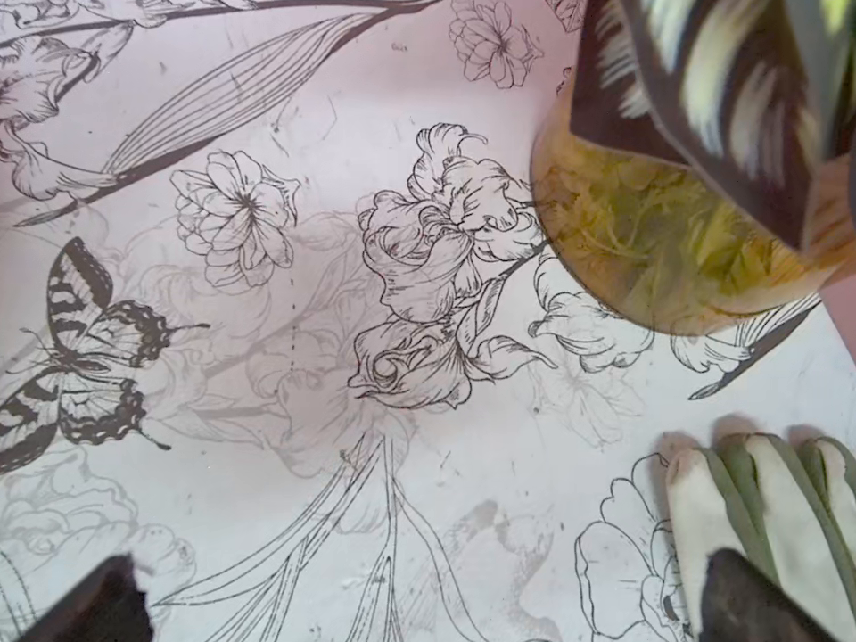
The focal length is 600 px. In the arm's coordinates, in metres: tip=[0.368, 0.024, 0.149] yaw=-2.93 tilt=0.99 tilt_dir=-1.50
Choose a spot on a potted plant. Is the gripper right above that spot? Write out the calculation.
Potted plant: at (670, 241)
Spot straight below the gripper: (340, 603)
Offset right in the image ≈ 0.130 m
Offset up in the image ≈ 0.130 m
Image right, in the arm's axes = (cos(yaw), sin(yaw)) = (cos(-2.93), sin(-2.93)) = (-0.978, -0.210)
Image up, in the arm's axes = (-sin(yaw), cos(yaw)) = (0.210, -0.978)
Move = offset right × image right + offset up × image up = 0.130 × (-0.978, -0.210) + 0.130 × (0.210, -0.978) = (-0.100, -0.154) m
Target = tip + move = (0.368, 0.024) + (-0.100, -0.154) = (0.268, -0.130) m
Length of the move = √((-0.100)² + (-0.154)²) = 0.184 m
Lined up (within 0.02 m)? 0.184 ≥ 0.02, so no
